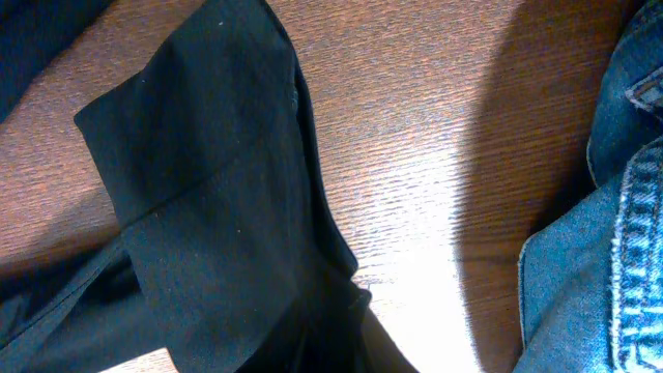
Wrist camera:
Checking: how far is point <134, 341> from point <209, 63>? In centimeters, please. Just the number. 14.4
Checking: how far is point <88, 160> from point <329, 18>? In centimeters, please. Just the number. 11.9
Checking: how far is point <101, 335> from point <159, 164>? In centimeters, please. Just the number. 9.7
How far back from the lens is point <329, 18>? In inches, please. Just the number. 5.3
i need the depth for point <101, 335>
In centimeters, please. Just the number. 16.9
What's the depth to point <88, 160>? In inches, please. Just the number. 5.7
